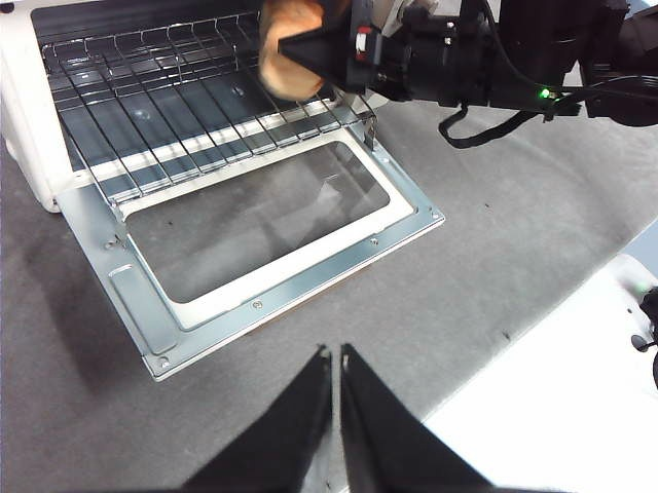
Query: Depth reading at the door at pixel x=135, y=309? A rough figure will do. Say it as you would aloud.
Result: Thirteen inches
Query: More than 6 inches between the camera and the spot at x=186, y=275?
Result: Yes
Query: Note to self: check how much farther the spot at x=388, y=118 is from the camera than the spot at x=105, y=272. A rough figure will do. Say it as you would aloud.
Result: Nine inches
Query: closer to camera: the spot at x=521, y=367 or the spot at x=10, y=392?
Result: The spot at x=10, y=392
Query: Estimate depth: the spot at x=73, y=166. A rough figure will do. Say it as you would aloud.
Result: Fourteen inches
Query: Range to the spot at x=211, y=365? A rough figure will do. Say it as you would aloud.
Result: Fourteen inches
